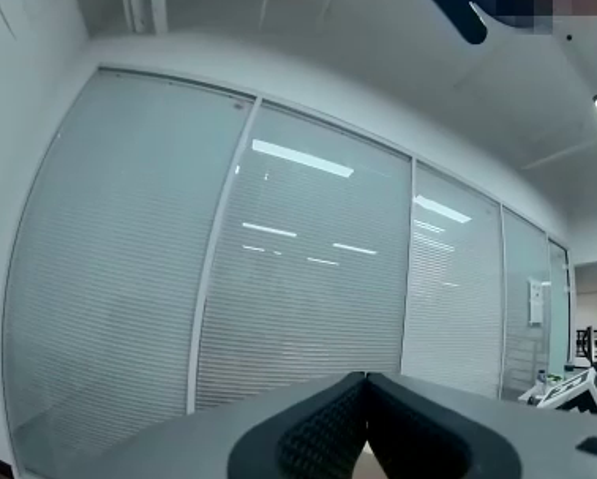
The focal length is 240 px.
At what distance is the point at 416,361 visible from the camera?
1.23 metres

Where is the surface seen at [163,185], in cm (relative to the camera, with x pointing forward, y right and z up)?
(116.5, -67.2, 26.4)

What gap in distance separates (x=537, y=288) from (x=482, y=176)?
1.44 m

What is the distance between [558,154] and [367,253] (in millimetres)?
2709

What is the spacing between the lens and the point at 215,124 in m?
1.29

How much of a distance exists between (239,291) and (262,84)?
4.067ft

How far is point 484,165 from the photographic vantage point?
1.82 metres

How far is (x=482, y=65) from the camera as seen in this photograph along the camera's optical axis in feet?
5.38

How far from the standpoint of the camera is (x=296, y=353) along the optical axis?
1.11m

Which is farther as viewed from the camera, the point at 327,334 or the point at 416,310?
the point at 416,310

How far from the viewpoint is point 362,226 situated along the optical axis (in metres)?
1.34

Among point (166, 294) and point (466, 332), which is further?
point (466, 332)

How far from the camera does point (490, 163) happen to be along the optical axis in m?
1.85

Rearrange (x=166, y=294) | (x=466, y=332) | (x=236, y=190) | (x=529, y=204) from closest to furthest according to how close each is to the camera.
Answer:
(x=166, y=294) → (x=236, y=190) → (x=466, y=332) → (x=529, y=204)

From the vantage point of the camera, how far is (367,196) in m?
1.40

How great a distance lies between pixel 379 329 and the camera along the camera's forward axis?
122.5 cm

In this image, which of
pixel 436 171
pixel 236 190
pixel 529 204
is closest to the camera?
pixel 236 190

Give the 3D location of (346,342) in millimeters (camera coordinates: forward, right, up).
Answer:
(1171, 236, -544)

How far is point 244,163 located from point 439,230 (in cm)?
134.2

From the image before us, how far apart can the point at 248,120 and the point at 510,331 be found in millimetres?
2638

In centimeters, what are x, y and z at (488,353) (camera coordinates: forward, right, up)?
(138.0, 148.4, -93.2)

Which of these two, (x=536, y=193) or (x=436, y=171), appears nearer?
(x=436, y=171)

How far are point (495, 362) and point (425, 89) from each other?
8.444 feet
